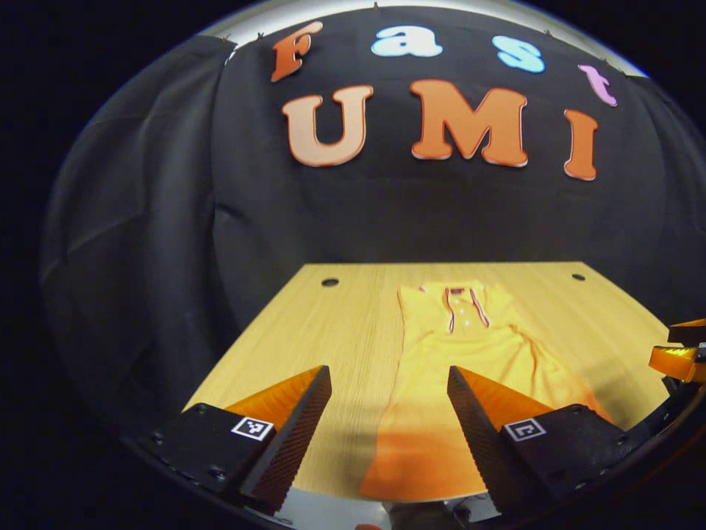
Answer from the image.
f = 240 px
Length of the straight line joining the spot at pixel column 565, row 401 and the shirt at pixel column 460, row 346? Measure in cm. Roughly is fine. 22 cm
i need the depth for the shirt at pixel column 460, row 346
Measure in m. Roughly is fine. 0.36 m
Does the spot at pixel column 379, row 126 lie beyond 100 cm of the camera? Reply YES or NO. NO
